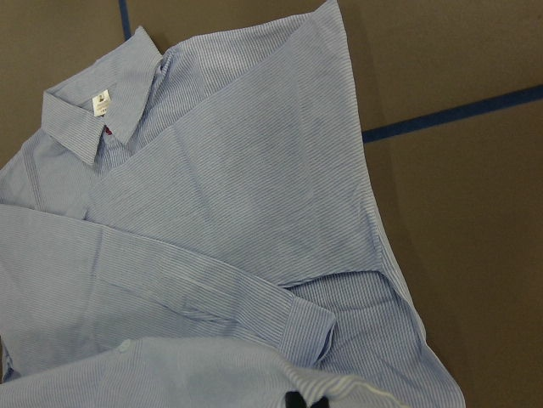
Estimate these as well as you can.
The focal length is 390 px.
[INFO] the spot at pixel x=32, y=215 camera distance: 48.1 centimeters
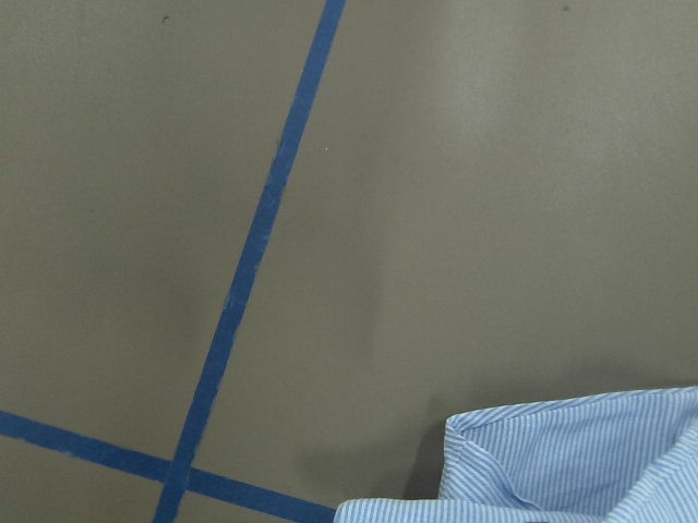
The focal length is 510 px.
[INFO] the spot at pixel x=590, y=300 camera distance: 24.9 centimeters
